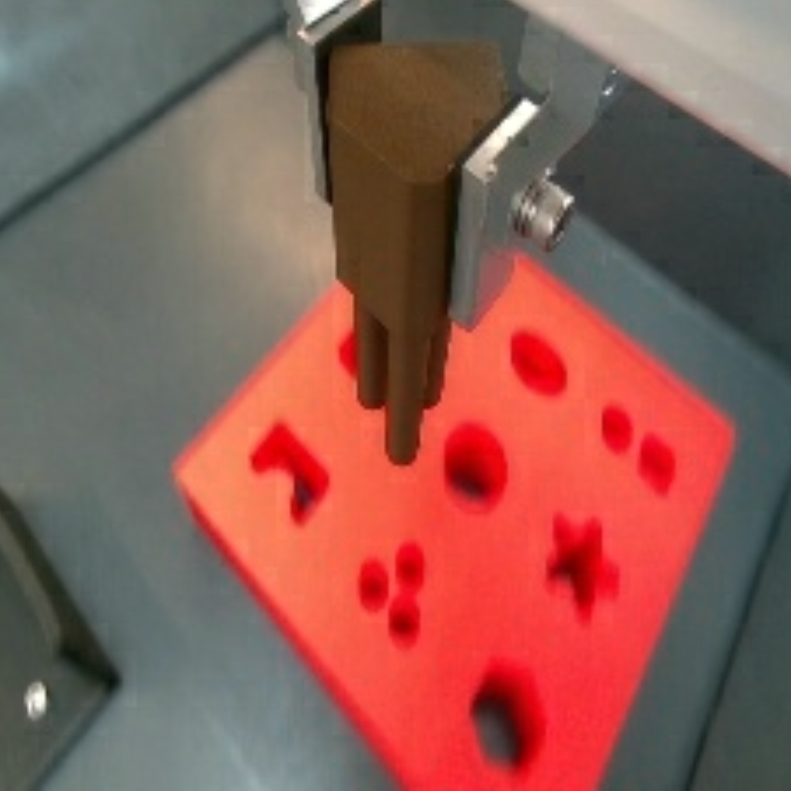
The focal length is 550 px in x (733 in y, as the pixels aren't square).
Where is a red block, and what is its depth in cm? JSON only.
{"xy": [523, 575], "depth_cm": 27.5}
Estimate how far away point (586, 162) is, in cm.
43.1
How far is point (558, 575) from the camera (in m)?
0.302
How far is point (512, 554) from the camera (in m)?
0.280
